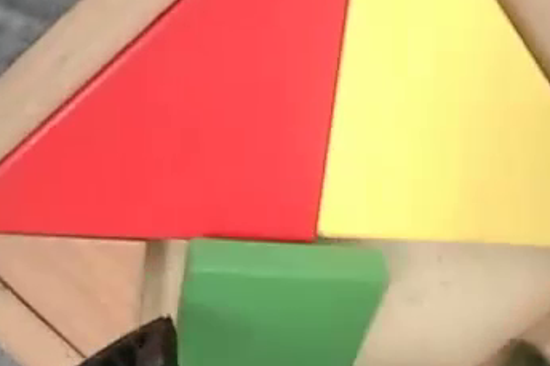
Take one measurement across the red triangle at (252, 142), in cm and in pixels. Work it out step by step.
Actual size ≈ 4.6 cm
Edge pixels: (149, 29), (317, 213)
Size in the image = √((317 − 149)² + (213 − 29)²) = 249 px
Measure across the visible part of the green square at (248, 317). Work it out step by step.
Actual size ≈ 3.6 cm
Edge pixels: (180, 315), (370, 322)
Size in the image = √((370 − 180)² + (322 − 315)²) = 190 px
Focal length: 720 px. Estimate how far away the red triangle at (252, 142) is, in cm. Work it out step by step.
Depth = focal length × actual size ÷ size in the image = 720 × 4.6 ÷ 249 = 13.3 cm
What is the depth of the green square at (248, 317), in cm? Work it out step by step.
Depth = focal length × actual size ÷ size in the image = 720 × 3.6 ÷ 190 = 13.6 cm
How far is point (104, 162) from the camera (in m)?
0.131
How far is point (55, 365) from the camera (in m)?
0.145
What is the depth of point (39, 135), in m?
0.128
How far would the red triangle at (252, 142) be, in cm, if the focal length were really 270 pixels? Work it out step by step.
Depth = focal length × actual size ÷ size in the image = 270 × 4.6 ÷ 249 = 5.0 cm
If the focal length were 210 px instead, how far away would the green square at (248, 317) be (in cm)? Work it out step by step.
Depth = focal length × actual size ÷ size in the image = 210 × 3.6 ÷ 190 = 4.0 cm
